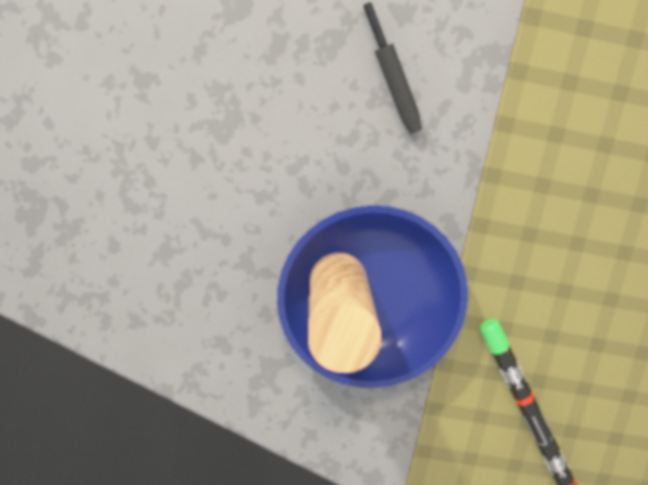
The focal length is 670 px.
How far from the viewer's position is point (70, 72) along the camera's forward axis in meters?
0.270

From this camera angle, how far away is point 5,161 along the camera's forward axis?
27.8 cm

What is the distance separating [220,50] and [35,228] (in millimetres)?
108

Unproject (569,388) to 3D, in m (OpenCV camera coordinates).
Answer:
(0.113, 0.067, 0.302)

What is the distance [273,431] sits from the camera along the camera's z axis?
1.010 ft

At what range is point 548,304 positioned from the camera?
293mm

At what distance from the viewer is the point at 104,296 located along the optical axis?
29.2 cm

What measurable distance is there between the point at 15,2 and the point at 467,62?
0.592ft

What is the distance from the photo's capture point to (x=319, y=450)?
0.311 m

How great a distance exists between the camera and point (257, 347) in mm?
298

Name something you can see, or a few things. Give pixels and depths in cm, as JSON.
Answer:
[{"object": "pencil", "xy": [529, 406], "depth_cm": 29.5}, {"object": "plug", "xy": [394, 75], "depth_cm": 26.3}, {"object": "bowl", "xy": [400, 288], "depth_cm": 28.6}, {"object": "cylinder", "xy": [341, 315], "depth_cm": 21.6}]

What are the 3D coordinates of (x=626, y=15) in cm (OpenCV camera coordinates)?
(12.3, -9.2, 26.4)

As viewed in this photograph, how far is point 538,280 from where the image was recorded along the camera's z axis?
0.952 feet

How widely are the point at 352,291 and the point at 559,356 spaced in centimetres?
12.4
